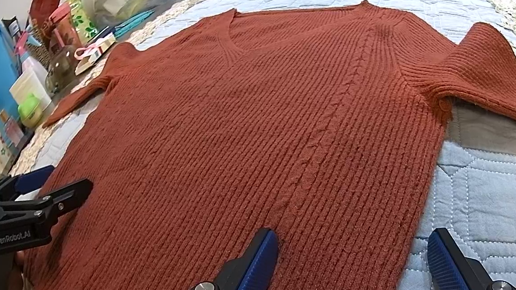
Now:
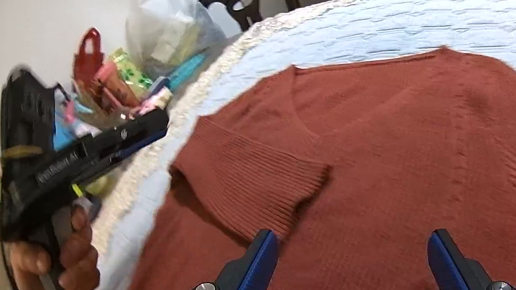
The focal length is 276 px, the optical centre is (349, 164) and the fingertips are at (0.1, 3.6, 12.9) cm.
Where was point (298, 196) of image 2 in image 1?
[218, 85]
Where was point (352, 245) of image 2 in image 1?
[259, 110]
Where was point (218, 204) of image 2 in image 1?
[143, 101]
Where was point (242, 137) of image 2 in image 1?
[177, 55]
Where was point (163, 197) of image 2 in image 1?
[95, 104]
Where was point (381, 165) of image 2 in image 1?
[295, 64]
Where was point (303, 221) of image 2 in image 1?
[219, 99]
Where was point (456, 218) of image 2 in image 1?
[351, 93]
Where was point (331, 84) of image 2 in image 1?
[264, 22]
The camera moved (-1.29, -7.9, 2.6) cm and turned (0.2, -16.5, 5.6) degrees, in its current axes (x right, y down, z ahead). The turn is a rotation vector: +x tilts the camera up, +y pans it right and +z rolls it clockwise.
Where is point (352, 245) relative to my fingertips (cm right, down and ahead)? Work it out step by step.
Match in image 1: (259, 110)
Lens distortion: small
Corrected for the turn = (259, 110) rotated by (-0.2, 16.5, -5.6) degrees = (337, 119)
Shift in y = 119 − 245 = -126 px
Pixels from centre = 119 − 164 = -45 px
Depth = (focal length × move down − pixels from centre × move ahead) / shift = (276 × (-7.9) − (-45) × 2.6) / (-126) = (-2180.4 − (-117)) / (-126) = -2063.4 / (-126) = 16.4 cm
Right of the camera ≈ 0.2 cm
Down from the camera ≈ 5.0 cm
From the fingertips = (right, down, depth) − fingertips = (0.2, 5.0, 16.4) − (0.1, 3.6, 12.9) = (0.1, 1.4, 3.5) cm
Between the fingers? no
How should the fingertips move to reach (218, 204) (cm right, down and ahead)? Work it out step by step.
Match in image 1: (143, 101)
Lens distortion: too large to triangulate
Estimated depth ≈ 21.8 cm
Right of the camera ≈ -11.3 cm
Down from the camera ≈ 3.5 cm
From the fingertips = (right, down, depth) − fingertips = (-11.3, 3.5, 21.8) − (0.1, 3.6, 12.9) = (-11.4, -0.1, 8.9) cm
Between the fingers? no
